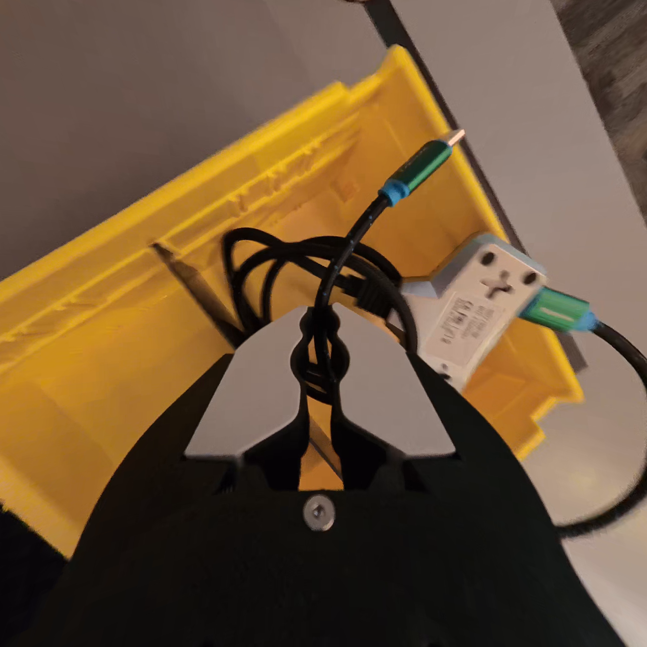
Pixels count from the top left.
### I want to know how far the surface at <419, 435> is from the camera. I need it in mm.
68

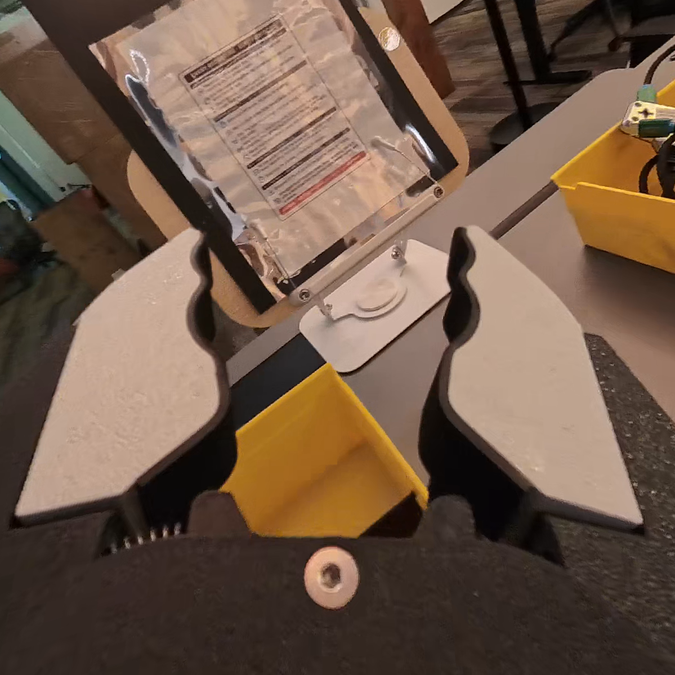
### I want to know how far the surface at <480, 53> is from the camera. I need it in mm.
3273

